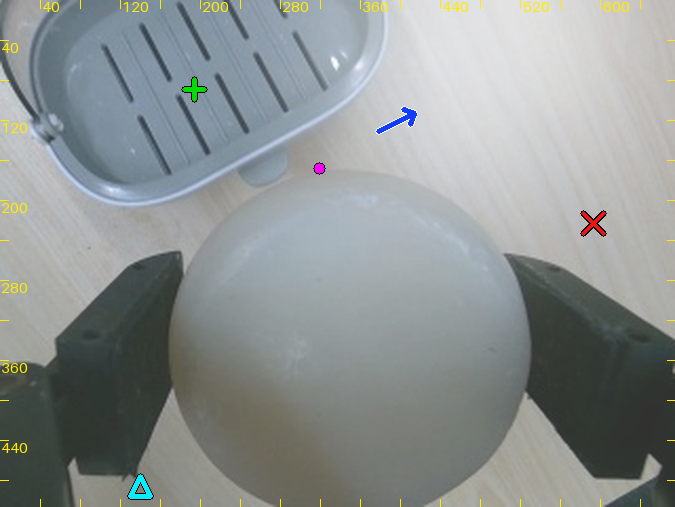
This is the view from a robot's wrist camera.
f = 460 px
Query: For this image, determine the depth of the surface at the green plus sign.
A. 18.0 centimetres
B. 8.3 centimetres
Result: A.
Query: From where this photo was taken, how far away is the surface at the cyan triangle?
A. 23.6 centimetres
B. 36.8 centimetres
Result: A.
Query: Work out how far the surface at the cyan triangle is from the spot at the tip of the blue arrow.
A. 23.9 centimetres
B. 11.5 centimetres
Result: A.
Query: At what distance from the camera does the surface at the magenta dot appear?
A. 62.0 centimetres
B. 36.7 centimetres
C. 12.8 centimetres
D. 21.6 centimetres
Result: D.
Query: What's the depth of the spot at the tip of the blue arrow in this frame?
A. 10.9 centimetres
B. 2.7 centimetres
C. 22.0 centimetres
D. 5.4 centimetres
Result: C.
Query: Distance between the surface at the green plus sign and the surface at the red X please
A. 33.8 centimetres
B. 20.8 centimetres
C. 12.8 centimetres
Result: B.
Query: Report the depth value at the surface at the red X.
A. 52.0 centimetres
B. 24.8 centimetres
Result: B.
